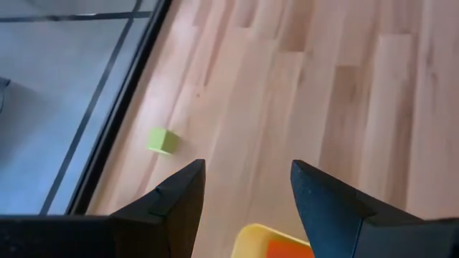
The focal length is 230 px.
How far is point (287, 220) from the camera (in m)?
0.26
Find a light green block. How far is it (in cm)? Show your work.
Pixel: (161, 140)
Opposite edges: (148, 136), (178, 146)
Size in the image = sqrt((178 - 148)^2 + (146 - 136)^2) = 32 px
Actual size: about 4.7 cm
Depth = focal length * actual size / size in the image = 230 * 4.7 / 32 = 33.8 cm
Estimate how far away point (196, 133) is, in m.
0.34
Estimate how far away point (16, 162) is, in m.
1.85
